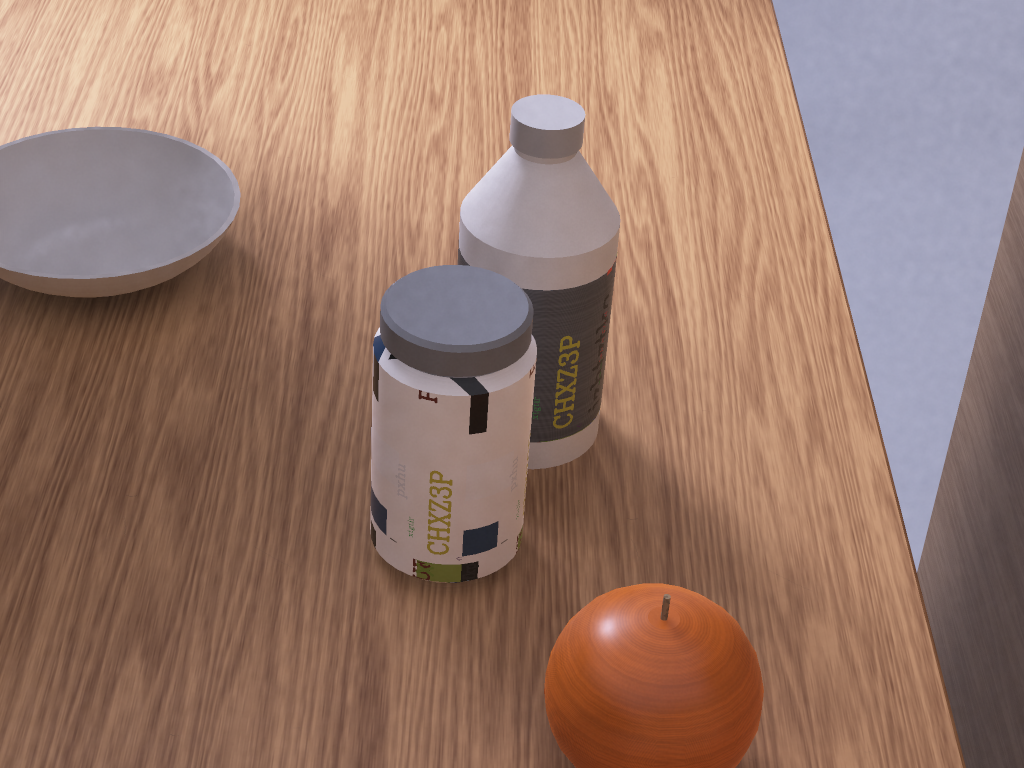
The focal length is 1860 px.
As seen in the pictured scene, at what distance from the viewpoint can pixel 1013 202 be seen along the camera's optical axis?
4.861 feet

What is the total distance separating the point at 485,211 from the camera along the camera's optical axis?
76.3 cm

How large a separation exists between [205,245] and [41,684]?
0.262 m

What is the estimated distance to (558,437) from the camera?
812 millimetres

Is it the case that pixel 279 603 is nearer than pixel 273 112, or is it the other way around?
pixel 279 603

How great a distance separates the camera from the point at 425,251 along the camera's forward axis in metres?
0.957

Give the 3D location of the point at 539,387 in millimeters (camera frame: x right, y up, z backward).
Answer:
(12, -1, -793)

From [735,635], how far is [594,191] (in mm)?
207

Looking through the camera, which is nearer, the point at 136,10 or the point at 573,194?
the point at 573,194

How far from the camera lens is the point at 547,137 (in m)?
0.742

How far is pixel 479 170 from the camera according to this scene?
1026mm

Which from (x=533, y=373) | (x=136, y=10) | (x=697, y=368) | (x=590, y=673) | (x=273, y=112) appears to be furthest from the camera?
(x=136, y=10)

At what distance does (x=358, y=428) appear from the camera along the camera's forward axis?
0.836 meters

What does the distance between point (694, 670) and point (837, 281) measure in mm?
373

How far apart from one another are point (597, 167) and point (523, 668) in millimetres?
393

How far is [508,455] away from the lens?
0.722 metres

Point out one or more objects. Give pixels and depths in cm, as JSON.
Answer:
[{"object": "bottle", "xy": [555, 261], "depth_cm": 75.5}]

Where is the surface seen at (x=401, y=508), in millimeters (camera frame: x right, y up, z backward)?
(-43, -49, -733)
